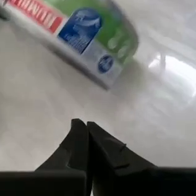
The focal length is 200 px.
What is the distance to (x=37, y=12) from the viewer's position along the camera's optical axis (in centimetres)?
10.0

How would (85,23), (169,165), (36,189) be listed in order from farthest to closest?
1. (169,165)
2. (85,23)
3. (36,189)

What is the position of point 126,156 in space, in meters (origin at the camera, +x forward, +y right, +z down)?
(0.069, 0.009, 0.020)

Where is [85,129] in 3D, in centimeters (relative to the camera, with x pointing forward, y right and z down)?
(9.3, -0.6, 1.5)

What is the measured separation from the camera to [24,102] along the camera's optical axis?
18.4 centimetres

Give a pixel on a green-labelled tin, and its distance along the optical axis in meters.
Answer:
(77, 20), 0.102 meters

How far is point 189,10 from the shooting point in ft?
0.49

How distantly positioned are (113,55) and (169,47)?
0.175ft

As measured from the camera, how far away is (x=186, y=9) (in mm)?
149

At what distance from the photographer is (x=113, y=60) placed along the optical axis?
11.9 cm

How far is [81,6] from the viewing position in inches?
4.00

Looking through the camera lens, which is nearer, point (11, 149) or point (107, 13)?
point (107, 13)

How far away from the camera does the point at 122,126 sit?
153 millimetres

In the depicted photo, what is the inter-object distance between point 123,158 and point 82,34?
6.7 centimetres

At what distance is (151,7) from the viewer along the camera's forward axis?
0.515ft

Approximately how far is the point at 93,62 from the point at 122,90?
50 millimetres

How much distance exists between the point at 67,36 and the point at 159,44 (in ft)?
0.25

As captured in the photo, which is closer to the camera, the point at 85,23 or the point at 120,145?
the point at 120,145
